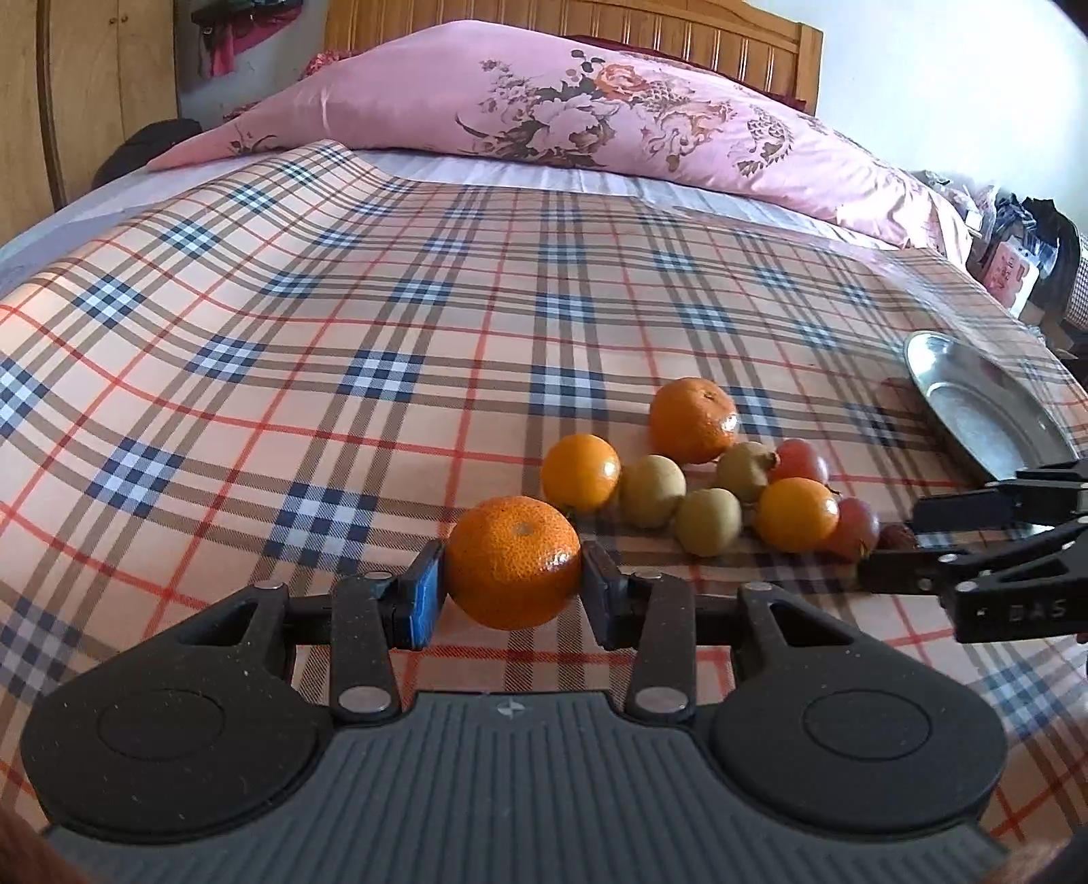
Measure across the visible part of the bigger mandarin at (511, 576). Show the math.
Actual size ≈ 3.7 cm
Edges: (511, 496), (511, 629)
Apparent size = 629 - 496 = 133 px
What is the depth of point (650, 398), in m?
0.26
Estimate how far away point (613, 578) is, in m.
0.11
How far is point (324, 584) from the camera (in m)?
0.17
